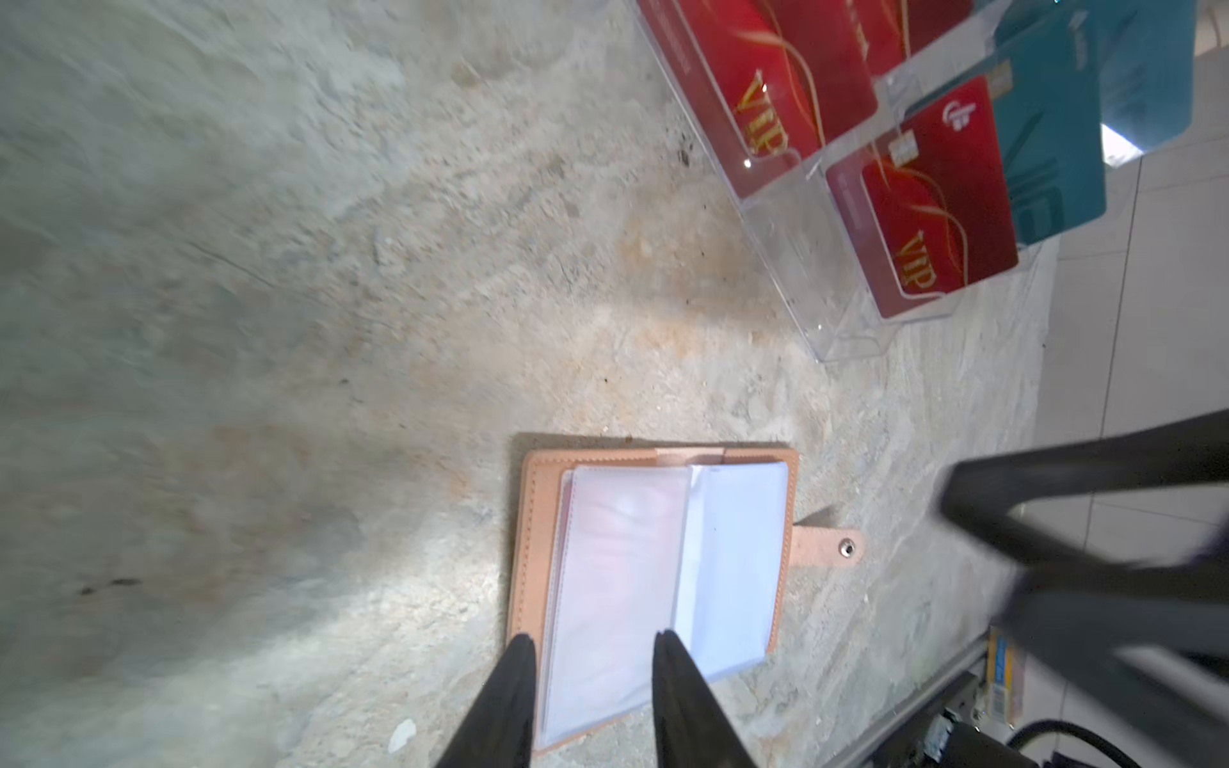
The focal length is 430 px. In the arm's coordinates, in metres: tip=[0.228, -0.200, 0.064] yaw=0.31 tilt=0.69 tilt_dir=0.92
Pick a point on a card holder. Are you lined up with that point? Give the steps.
Card holder: at (535, 544)
Spot straight below the gripper: (487, 558)
Error right in the image ≈ 0.014 m
Error up in the image ≈ 0.003 m
Image right, in the arm's axes = (cos(yaw), sin(yaw)) = (cos(0.31), sin(0.31)) = (0.952, 0.305)
Image up, in the arm's axes = (-sin(yaw), cos(yaw)) = (-0.305, 0.952)
Move = error right · image right + error up · image up = 0.014 · (0.952, 0.305) + 0.003 · (-0.305, 0.952) = (0.012, 0.007) m
Target = tip + move = (0.228, -0.200) + (0.012, 0.007) = (0.240, -0.193) m
Distance to move = √(0.012² + 0.007²) = 0.014 m
Lined up (within 0.02 m)? 0.014 < 0.02, so yes
